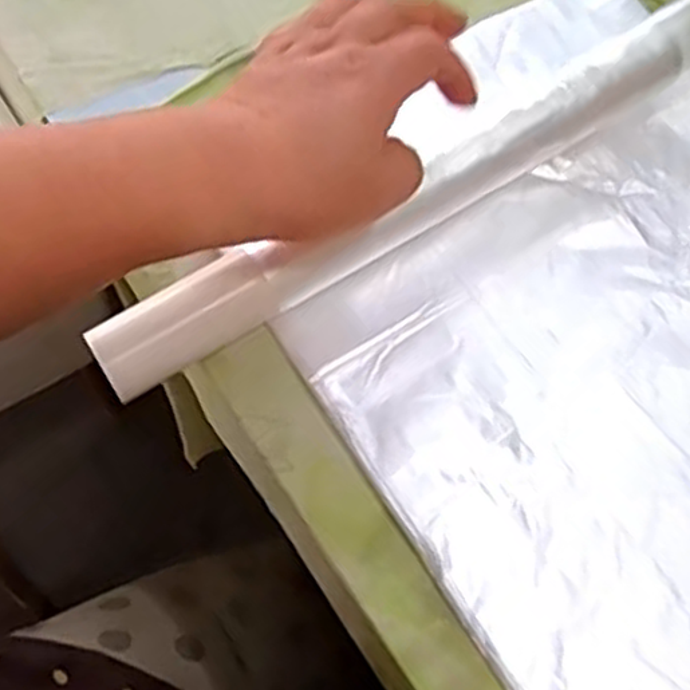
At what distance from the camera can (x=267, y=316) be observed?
465 millimetres

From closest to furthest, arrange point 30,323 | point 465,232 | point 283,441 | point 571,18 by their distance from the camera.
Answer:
point 30,323 → point 283,441 → point 465,232 → point 571,18

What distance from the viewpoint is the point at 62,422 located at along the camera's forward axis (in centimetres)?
103.9

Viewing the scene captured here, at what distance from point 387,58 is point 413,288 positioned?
5.26 inches

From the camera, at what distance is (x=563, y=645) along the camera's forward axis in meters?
0.407

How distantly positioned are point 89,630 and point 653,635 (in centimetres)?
32.2

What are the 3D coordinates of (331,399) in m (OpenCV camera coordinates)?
(-0.007, 0.028, 0.455)

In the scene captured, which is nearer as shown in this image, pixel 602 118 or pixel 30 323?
pixel 30 323

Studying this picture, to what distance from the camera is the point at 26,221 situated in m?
0.323

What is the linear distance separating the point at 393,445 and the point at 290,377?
6.4cm

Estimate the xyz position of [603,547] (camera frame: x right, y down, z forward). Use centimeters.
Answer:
(12.2, 9.6, 42.9)

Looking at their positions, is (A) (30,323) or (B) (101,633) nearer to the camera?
(A) (30,323)

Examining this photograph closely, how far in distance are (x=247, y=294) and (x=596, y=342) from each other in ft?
0.601

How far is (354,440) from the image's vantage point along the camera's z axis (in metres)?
0.446

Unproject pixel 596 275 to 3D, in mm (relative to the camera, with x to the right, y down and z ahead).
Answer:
(135, -37, 488)

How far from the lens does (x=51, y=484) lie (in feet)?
3.383

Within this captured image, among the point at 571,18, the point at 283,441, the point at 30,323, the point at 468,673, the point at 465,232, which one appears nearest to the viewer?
the point at 30,323

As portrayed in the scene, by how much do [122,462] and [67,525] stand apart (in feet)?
0.310

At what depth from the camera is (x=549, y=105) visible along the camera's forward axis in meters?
0.490

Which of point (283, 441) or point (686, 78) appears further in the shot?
point (686, 78)

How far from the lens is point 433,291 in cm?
48.1

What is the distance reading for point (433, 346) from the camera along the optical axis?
1.534 feet

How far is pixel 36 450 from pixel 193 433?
34.4 cm
